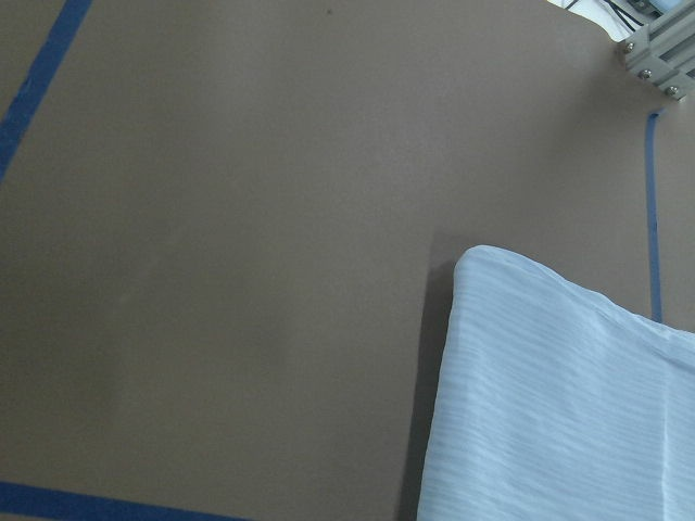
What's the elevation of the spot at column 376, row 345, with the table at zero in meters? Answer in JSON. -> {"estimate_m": 0.00}
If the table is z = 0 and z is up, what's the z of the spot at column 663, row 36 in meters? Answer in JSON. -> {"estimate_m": 0.04}
